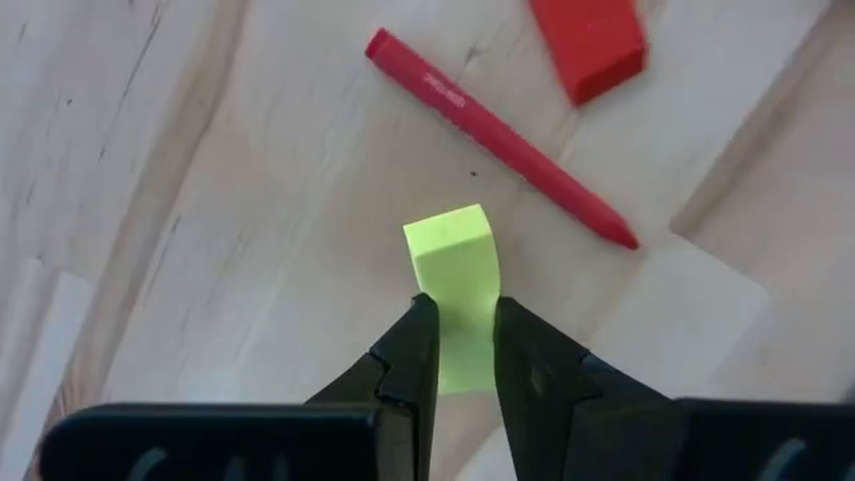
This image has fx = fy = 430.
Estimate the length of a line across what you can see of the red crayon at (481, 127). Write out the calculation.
Physical size ~ 8.9 cm
Edges: (371, 40), (636, 248)
Apparent size = sqrt((636 - 371)**2 + (248 - 40)**2) = 337 px
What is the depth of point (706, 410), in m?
0.036
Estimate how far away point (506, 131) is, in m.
0.108
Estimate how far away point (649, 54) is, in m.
0.109
